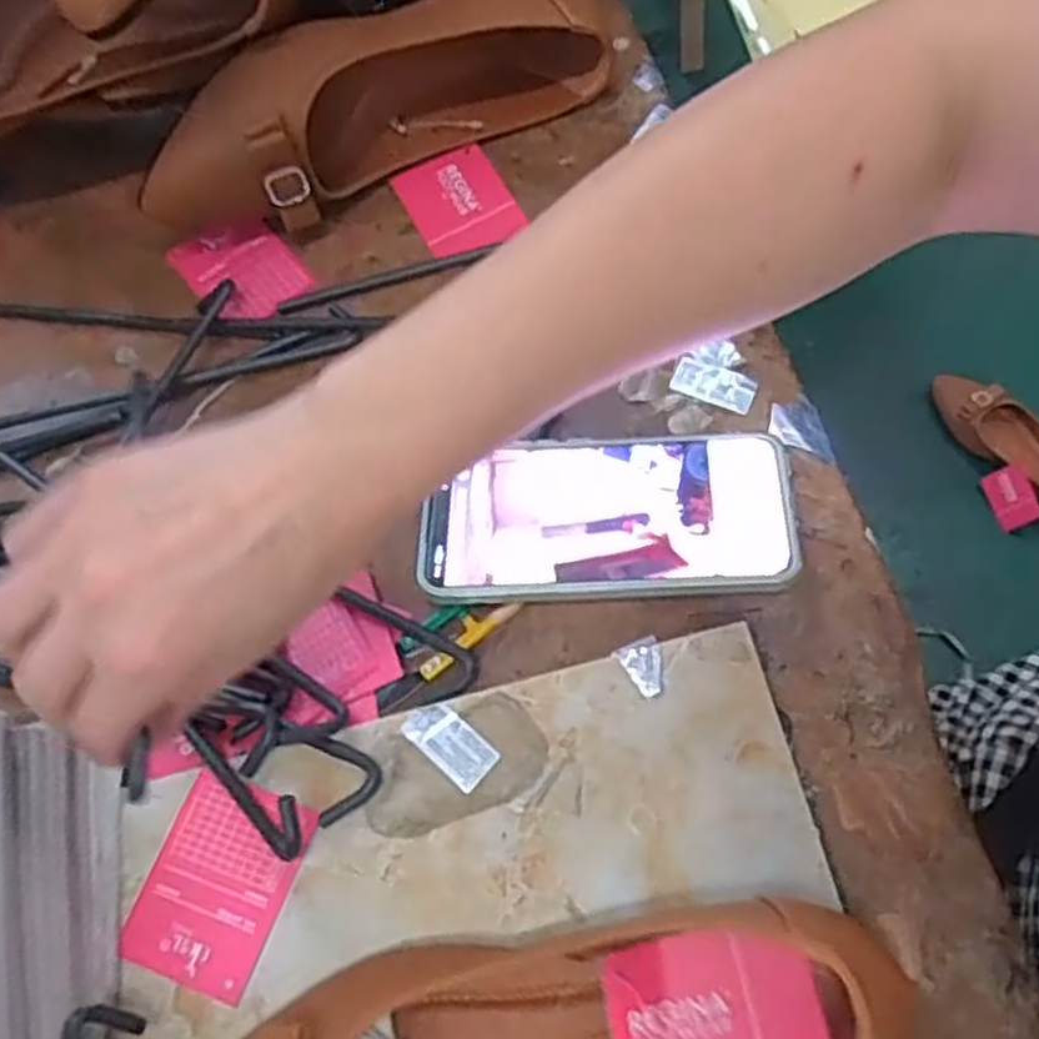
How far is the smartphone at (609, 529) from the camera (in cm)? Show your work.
Edge pixels: (419, 527), (793, 510)
Physical size across the line of sight ≈ 16.8 cm
Apparent size = √((793 − 419)² + (527 − 510)²) = 374 px
Focal length ≈ 930 px
Depth = focal length × physical size ÷ apparent size = 930 × 16.8 ÷ 374 = 41.8 cm
